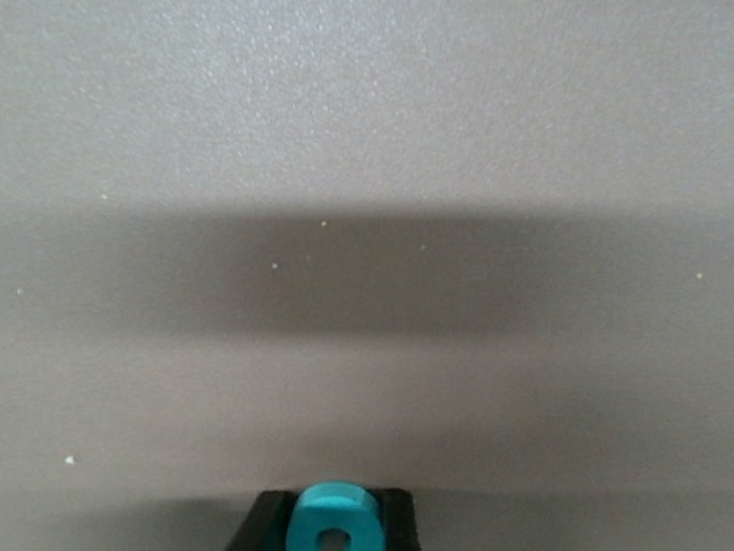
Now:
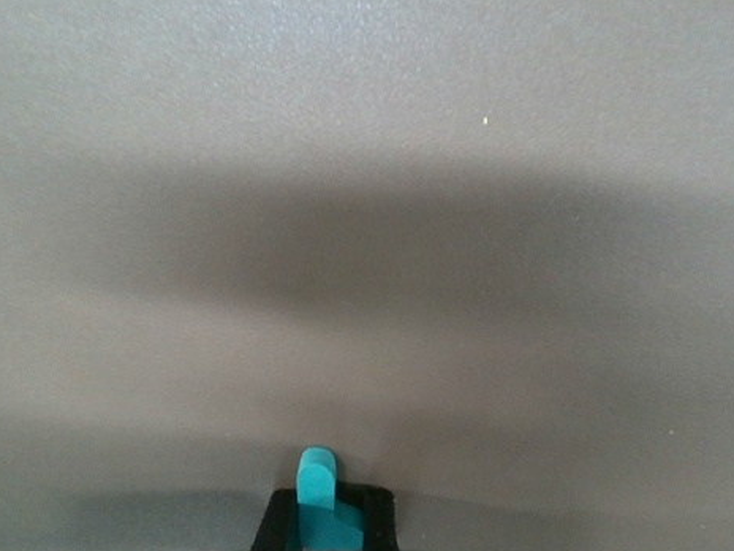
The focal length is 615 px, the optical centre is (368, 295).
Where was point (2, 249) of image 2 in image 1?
[284, 453]
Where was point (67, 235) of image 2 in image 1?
[342, 432]
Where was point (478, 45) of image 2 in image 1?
[687, 216]
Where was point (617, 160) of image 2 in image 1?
out of view
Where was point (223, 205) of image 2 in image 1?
[479, 383]
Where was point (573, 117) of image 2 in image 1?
out of view
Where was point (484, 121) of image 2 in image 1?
[698, 276]
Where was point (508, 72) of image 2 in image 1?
[715, 233]
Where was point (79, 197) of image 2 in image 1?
[352, 398]
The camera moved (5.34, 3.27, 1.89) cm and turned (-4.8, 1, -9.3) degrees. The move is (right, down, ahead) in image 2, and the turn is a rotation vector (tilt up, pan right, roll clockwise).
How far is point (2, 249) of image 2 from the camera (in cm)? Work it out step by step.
In image 1: (284, 453)
Lens distortion: small
Without the rotation = (284, 453) rotated by (4.8, -1, 9.3) degrees = (255, 384)
Disparity in x = 255 − 2 = 253 px
Pixels from centre = 255 − 368 = -113 px
Depth = (focal length × move right − pixels from centre × move ahead) / disparity = (615 × 5.34 − (-113) × 1.89) / 253 = (3284.1 − (-213.57)) / 253 = 3497.67 / 253 = 13.8 cm
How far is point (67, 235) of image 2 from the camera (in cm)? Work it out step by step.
In image 1: (342, 432)
Lens distortion: small
Without the rotation = (342, 432) rotated by (4.8, -1, 9.3) degrees = (314, 372)
Disparity in x = 314 − 67 = 247 px
Pixels from centre = 314 − 368 = -54 px
Depth = (focal length × move right − pixels from centre × move ahead) / disparity = (615 × 5.34 − (-54) × 1.89) / 247 = (3284.1 − (-102.06)) / 247 = 3386.16 / 247 = 13.7 cm
